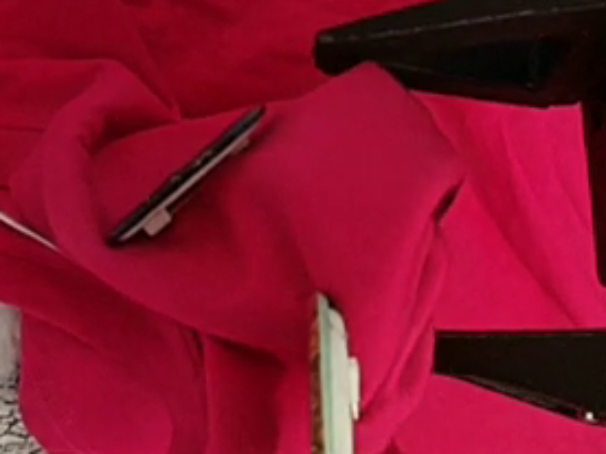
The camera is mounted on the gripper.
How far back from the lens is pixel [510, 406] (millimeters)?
349 mm
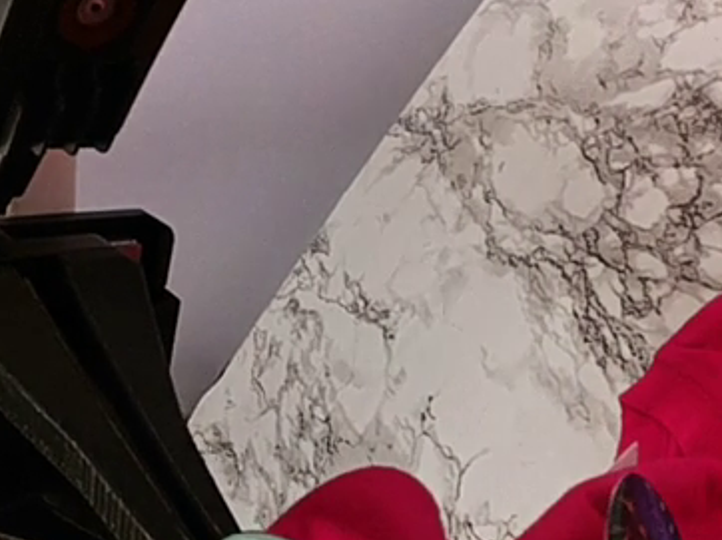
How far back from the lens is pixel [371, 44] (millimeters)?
606 mm
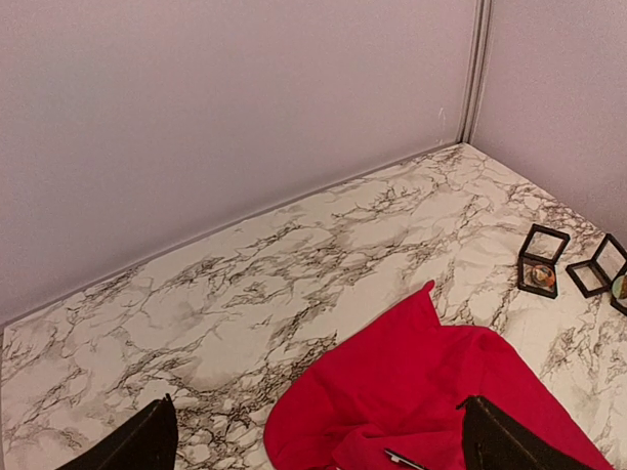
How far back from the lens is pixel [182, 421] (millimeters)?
343 mm
